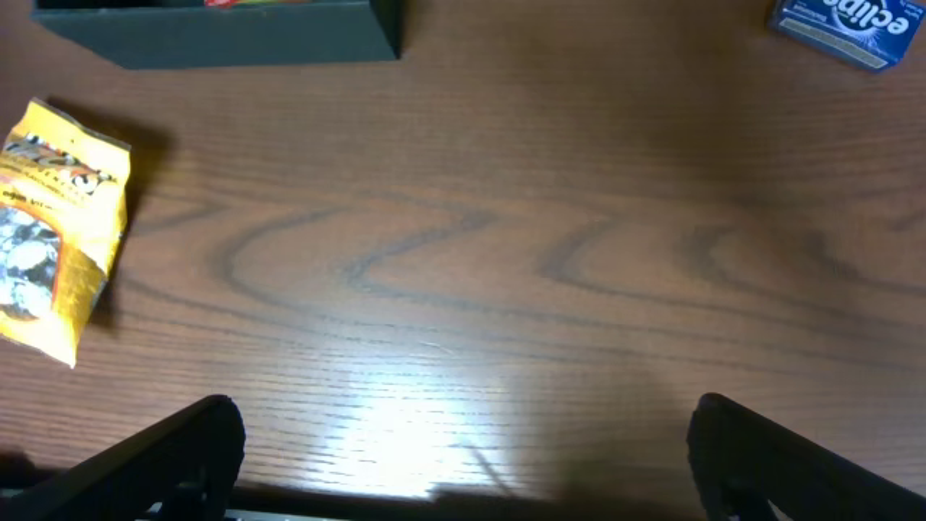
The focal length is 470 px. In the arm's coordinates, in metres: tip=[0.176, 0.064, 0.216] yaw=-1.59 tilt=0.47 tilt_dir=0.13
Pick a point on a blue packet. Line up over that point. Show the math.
Blue packet: at (860, 29)
Where the gripper would land: (485, 322)
Error right in the picture ≈ 0.228 m
Error up in the picture ≈ 0.183 m
Picture right, in the arm's axes = (cos(yaw), sin(yaw)) = (cos(-1.59), sin(-1.59)) = (-0.019, -1.000)
Picture up, in the arm's axes = (-sin(yaw), cos(yaw)) = (1.000, -0.019)
Move = error right × picture right + error up × picture up = 0.228 × (-0.019, -1.000) + 0.183 × (1.000, -0.019) = (0.179, -0.231) m
Goal = tip + move = (0.176, 0.064) + (0.179, -0.231) = (0.355, -0.167) m
Distance to move = √(0.179² + (-0.231)²) = 0.292 m
Lined up to begin with (within 0.02 m)? 0.292 ≥ 0.02, so no
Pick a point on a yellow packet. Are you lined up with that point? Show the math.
Yellow packet: at (62, 161)
Where the gripper would land: (485, 322)
Error right in the picture ≈ -0.282 m
Error up in the picture ≈ 0.105 m
Picture right, in the arm's axes = (cos(yaw), sin(yaw)) = (cos(-1.59), sin(-1.59)) = (-0.019, -1.000)
Picture up, in the arm's axes = (-sin(yaw), cos(yaw)) = (1.000, -0.019)
Move = error right × picture right + error up × picture up = -0.282 × (-0.019, -1.000) + 0.105 × (1.000, -0.019) = (0.110, 0.280) m
Goal = tip + move = (0.176, 0.064) + (0.110, 0.280) = (0.286, 0.344) m
Distance to move = √(0.110² + 0.280²) = 0.301 m
Lined up (within 0.02 m)? 0.301 ≥ 0.02, so no
